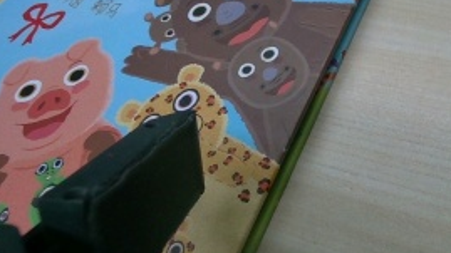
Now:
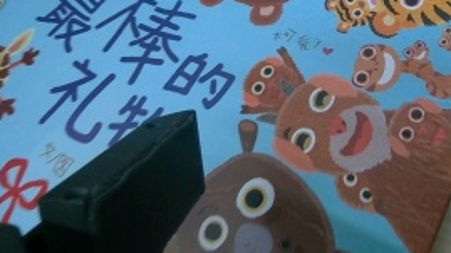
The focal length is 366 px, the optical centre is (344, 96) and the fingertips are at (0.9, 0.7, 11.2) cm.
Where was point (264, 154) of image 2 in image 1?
out of view
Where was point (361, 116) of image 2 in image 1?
out of view
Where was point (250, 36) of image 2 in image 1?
out of view
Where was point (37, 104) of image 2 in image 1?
out of view
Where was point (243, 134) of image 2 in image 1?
out of view
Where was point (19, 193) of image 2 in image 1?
[40, 21]
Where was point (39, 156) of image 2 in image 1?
[57, 0]
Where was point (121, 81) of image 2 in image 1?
out of view
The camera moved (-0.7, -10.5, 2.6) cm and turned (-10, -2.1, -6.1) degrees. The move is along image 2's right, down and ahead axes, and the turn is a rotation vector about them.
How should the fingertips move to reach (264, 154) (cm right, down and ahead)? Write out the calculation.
In image 1: out of view, so can't triangulate
Estimated depth ≈ 11.8 cm
Right of the camera = (x − centre x) × depth ÷ focal length = (264 − 344) × 11.8 ÷ 366 = -2.6 cm
Down from the camera = (y − centre y) × depth ÷ focal length = (154 − 96) × 11.8 ÷ 366 = 1.9 cm
From the fingertips = (right, down, depth) − fingertips = (-2.6, 1.9, 11.8) − (0.9, 0.7, 11.2) = (-3.5, 1.2, 0.6) cm
Between the fingers? maybe
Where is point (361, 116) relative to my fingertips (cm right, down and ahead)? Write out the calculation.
In image 1: out of view, so can't triangulate
Estimated depth ≈ 11.9 cm
Right of the camera = (x − centre x) × depth ÷ focal length = (361 − 344) × 11.9 ÷ 366 = 0.6 cm
Down from the camera = (y − centre y) × depth ÷ focal length = (116 − 96) × 11.9 ÷ 366 = 0.7 cm
From the fingertips = (right, down, depth) − fingertips = (0.6, 0.7, 11.9) − (0.9, 0.7, 11.2) = (-0.3, 0.0, 0.7) cm
Between the fingers? maybe
